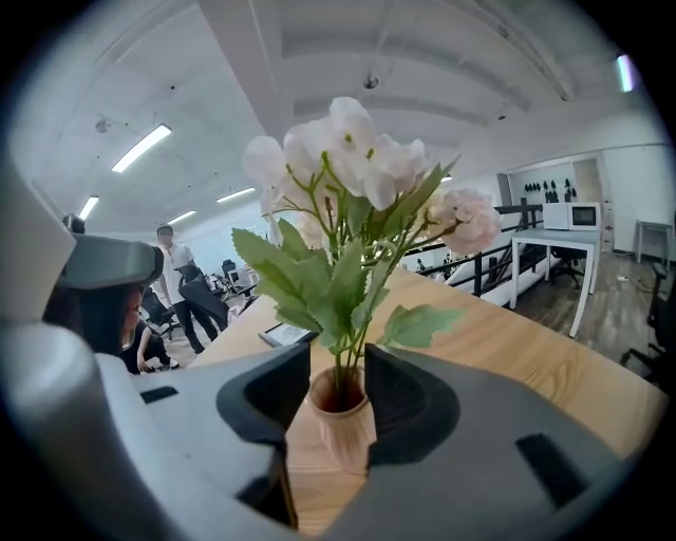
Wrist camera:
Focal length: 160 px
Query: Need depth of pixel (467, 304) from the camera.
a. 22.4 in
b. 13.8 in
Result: b.
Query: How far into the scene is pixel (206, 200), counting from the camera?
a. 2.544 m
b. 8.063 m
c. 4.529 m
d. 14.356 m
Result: c.
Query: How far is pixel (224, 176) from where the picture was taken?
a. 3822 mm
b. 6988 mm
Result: a.
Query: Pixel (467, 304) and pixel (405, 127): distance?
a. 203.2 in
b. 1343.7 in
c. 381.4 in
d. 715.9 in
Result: a.
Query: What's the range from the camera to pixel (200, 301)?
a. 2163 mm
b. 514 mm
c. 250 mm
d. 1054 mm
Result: d.
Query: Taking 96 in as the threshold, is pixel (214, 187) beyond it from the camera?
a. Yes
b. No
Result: a.
